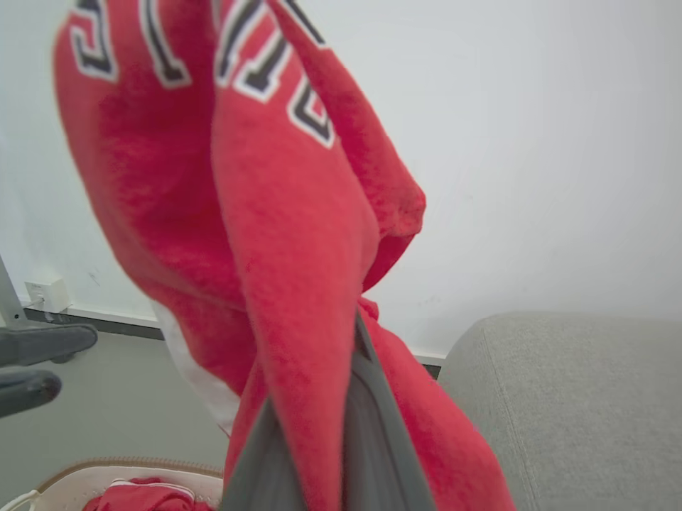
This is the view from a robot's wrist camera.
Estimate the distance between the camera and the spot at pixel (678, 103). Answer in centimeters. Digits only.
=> 52.1
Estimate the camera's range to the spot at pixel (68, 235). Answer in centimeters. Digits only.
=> 84.4
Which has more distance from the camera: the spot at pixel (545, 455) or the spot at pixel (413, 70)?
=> spot at pixel (413, 70)
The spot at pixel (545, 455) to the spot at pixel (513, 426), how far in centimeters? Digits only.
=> 4.1
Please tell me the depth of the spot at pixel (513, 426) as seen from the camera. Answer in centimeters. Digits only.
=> 30.6
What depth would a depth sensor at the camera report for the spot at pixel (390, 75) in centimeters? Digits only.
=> 59.1
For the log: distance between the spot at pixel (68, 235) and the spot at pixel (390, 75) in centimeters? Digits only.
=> 83.7
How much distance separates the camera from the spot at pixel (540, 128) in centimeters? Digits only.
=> 57.4
